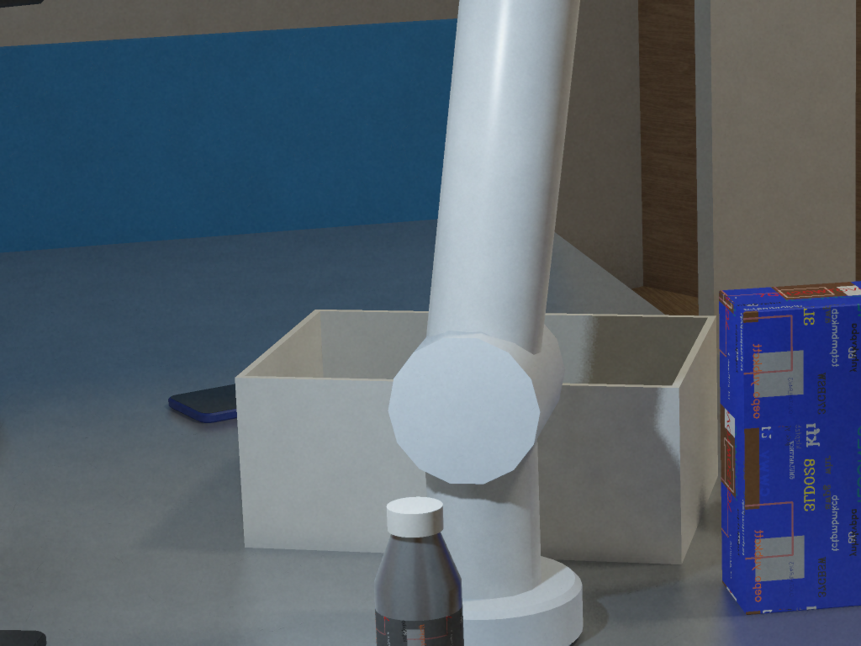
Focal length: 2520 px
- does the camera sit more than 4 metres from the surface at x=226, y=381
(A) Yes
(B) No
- (B)
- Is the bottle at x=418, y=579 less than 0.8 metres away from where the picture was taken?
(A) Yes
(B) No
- (B)
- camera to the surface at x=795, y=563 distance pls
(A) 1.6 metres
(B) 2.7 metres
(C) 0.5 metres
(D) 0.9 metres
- (A)
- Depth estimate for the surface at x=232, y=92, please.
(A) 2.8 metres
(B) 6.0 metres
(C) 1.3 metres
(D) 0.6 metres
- (A)
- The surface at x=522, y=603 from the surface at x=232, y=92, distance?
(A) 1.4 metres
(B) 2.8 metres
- (A)
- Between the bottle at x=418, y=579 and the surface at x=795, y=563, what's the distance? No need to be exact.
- 0.3 metres
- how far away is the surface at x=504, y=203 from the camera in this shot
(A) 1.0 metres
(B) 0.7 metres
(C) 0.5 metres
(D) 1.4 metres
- (D)
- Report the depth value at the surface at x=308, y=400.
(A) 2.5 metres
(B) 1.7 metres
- (B)
